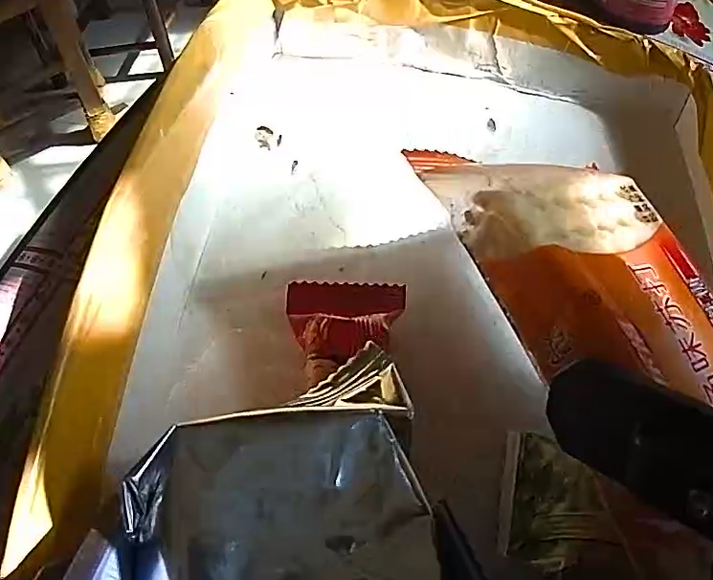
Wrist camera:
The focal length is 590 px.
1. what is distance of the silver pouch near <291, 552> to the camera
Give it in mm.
95 millimeters
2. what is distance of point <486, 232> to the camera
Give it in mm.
121 millimeters
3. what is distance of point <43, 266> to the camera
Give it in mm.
189 millimeters
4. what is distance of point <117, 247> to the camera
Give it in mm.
136 millimeters
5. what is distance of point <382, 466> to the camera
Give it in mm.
107 millimeters
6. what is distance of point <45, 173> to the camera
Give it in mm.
1308 millimeters
